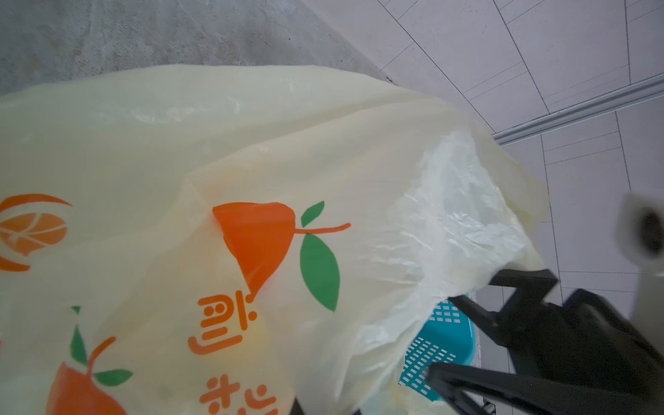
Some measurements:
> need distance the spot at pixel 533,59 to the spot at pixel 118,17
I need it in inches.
28.0
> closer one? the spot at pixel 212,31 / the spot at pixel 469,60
spot at pixel 212,31
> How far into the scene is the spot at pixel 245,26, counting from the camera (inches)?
12.4
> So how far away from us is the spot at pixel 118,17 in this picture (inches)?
9.1
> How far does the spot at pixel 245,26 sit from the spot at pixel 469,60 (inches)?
18.4
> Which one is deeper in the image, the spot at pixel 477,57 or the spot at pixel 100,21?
spot at pixel 477,57
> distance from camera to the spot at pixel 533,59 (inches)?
19.3
